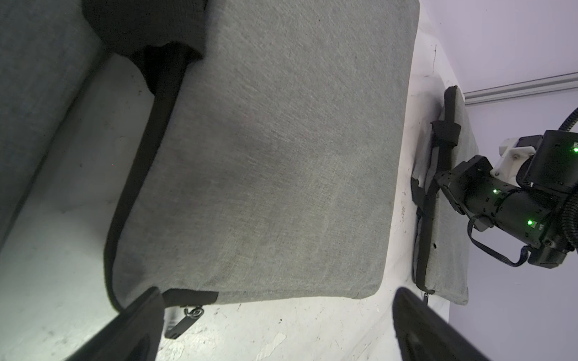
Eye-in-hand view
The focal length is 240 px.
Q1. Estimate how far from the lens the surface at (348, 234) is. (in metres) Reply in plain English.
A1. The camera is separated from the surface at (348, 234) by 0.227 metres.

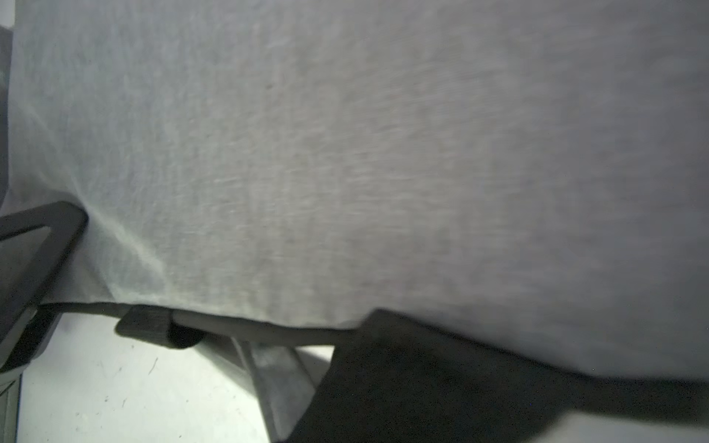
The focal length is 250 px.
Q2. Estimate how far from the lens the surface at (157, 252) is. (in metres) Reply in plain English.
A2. The camera is separated from the surface at (157, 252) by 0.114 metres.

